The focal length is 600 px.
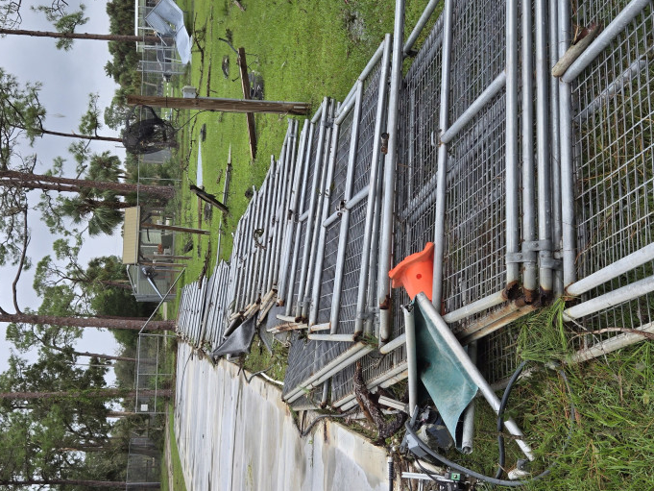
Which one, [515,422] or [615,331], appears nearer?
[615,331]

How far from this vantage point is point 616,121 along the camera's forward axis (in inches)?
101

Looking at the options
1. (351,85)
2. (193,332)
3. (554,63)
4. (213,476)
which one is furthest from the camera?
(193,332)

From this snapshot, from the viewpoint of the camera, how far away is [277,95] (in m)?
9.94

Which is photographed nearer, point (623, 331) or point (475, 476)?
point (623, 331)

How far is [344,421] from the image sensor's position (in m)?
4.93

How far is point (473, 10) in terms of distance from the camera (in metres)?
3.84

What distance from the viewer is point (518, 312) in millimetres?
2804

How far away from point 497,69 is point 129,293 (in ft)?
103

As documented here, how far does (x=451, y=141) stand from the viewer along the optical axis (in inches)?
149

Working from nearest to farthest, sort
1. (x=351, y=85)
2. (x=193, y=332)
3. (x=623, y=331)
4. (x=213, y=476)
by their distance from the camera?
(x=623, y=331) → (x=351, y=85) → (x=213, y=476) → (x=193, y=332)

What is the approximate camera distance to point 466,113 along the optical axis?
355cm

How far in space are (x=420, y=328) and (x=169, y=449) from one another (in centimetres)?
2189

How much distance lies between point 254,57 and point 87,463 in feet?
84.5

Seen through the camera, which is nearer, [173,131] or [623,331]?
[623,331]

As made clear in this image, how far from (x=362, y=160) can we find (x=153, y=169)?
1430cm

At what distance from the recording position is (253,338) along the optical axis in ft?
30.2

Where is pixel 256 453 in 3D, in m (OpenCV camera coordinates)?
(-0.94, 2.78, 8.00)

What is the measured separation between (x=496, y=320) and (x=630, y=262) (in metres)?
0.81

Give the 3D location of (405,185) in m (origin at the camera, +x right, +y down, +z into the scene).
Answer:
(0.58, -0.44, 4.38)

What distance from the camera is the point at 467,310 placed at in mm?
3083

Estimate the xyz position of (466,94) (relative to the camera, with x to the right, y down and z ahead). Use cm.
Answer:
(87, -94, 373)

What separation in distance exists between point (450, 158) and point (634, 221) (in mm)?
1465
